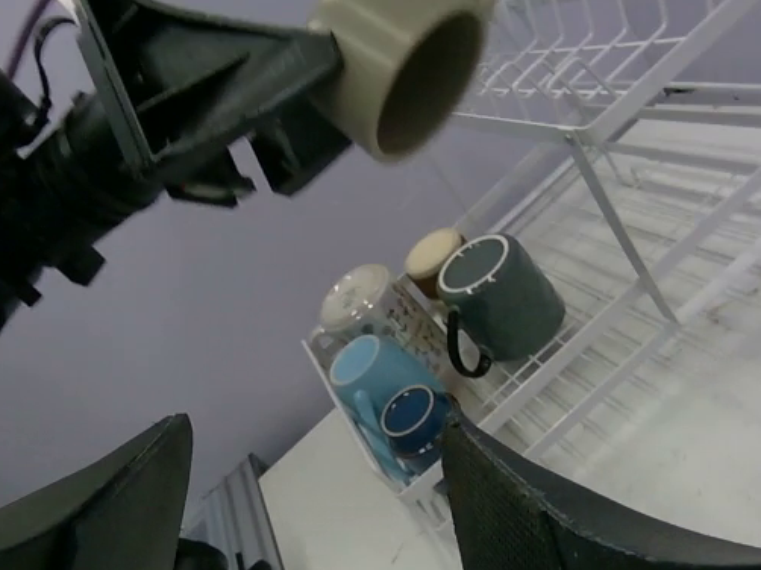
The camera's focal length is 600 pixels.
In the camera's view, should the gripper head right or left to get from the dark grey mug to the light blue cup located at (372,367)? Left
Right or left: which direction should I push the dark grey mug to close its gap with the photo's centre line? Left
